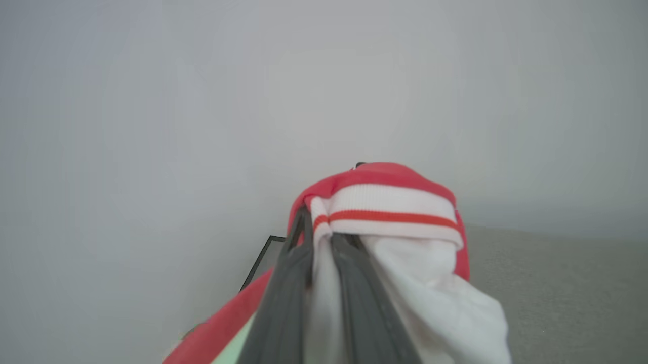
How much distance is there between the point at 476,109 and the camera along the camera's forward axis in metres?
0.43

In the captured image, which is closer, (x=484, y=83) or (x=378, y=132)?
(x=484, y=83)

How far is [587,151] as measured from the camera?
1.400 feet

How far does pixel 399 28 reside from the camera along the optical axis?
0.38 m

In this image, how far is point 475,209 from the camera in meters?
0.53

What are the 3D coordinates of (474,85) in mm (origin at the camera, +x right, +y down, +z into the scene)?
(250, -148, 404)

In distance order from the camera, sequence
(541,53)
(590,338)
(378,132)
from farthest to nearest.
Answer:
(378,132) → (541,53) → (590,338)

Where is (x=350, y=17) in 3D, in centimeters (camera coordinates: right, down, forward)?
(4.3, -24.7, 38.4)

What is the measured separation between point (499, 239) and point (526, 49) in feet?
0.98

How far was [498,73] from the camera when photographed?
38.1 cm

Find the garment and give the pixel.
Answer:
[390, 212]

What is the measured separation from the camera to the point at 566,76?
359 mm

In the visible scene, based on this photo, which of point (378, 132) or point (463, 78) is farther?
point (378, 132)

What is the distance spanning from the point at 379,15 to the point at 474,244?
15.50 inches

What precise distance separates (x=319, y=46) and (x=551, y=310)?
1.708 ft

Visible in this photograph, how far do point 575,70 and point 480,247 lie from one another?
30.4 cm

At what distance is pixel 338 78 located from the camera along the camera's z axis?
1.489 ft

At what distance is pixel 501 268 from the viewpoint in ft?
1.21
